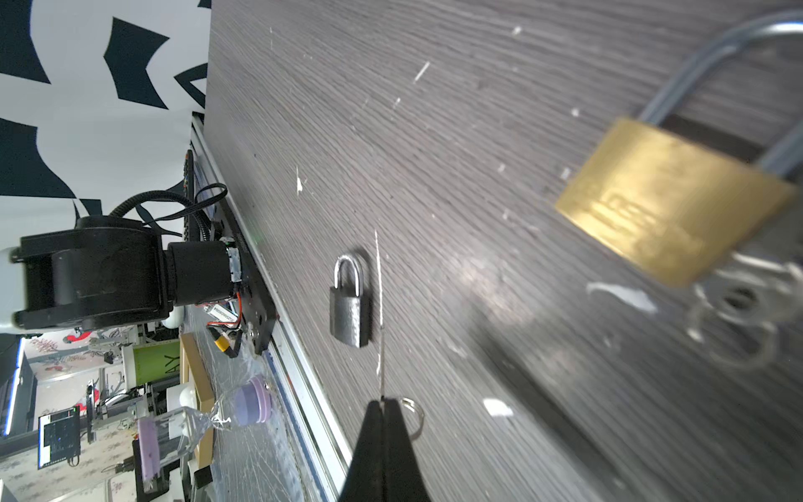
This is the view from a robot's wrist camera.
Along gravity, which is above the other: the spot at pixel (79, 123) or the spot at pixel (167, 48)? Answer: the spot at pixel (79, 123)
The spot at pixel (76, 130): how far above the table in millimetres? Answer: about 139 mm
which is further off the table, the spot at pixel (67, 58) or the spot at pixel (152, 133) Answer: the spot at pixel (67, 58)
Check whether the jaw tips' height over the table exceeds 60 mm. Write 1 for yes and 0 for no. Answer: 0
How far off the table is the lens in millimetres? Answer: about 105 mm
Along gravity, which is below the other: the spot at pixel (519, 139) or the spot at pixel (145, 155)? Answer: the spot at pixel (519, 139)
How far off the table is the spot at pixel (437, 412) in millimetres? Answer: about 0 mm
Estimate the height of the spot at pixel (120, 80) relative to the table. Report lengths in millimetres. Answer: about 88 mm
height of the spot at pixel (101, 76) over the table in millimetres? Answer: about 107 mm
